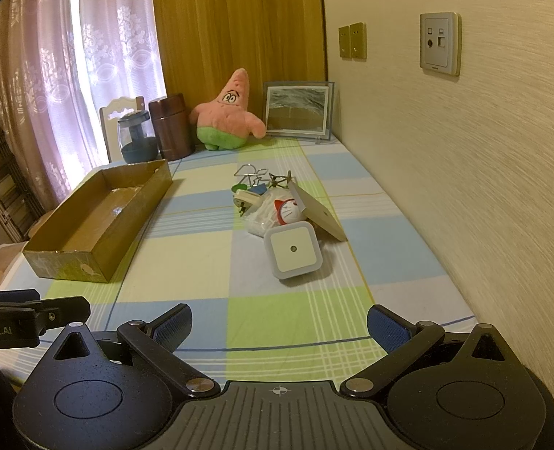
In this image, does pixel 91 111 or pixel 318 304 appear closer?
pixel 318 304

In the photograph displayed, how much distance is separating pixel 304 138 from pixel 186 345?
0.658m

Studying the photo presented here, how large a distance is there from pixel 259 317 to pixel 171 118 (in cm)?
64.3

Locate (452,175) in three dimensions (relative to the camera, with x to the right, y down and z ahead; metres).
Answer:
(0.225, -0.066, 0.294)

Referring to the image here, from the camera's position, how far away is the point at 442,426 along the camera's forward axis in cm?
3.5

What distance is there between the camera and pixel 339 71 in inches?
25.60

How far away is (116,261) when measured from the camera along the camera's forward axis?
0.390 m

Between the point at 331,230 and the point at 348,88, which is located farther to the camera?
the point at 348,88

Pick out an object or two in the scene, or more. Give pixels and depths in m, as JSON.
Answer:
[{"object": "empty cardboard box", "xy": [98, 219], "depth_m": 0.522}, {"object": "white plug adapter", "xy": [246, 201], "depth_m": 0.448}, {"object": "pink star plush", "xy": [227, 114], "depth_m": 0.693}, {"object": "cream card", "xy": [316, 212], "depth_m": 0.378}, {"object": "white square night light", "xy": [293, 250], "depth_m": 0.333}]

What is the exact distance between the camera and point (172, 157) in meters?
0.759

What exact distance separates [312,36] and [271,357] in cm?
84.0

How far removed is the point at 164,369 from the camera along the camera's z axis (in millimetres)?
60

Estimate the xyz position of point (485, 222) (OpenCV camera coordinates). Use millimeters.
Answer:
(234, -7, 239)

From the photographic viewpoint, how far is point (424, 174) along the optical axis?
36.2cm

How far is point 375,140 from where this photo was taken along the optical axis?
0.527 meters

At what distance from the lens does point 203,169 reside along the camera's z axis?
0.672 m

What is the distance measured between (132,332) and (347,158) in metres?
0.645

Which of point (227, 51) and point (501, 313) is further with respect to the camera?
point (227, 51)
